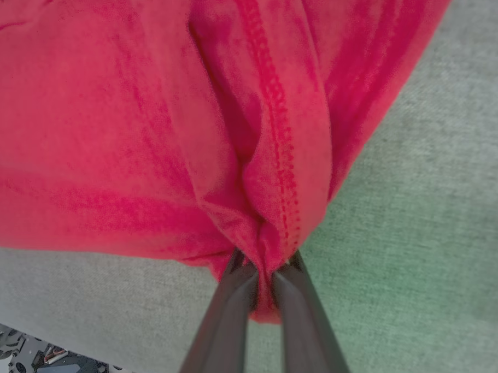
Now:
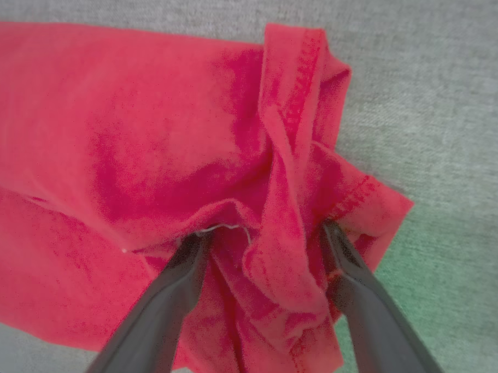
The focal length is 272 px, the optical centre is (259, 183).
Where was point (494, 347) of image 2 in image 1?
out of view
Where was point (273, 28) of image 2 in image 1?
out of view
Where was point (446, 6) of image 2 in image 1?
out of view
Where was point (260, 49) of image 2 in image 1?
out of view
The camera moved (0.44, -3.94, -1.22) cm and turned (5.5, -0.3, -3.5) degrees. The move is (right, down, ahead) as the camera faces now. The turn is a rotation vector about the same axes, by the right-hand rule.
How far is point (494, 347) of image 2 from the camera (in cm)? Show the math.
Same point in image 1: out of view, so can't triangulate
Depth by eye ≈ 9.3 cm
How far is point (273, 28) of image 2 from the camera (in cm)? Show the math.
Same point in image 1: out of view, so can't triangulate
Depth by eye ≈ 8.1 cm
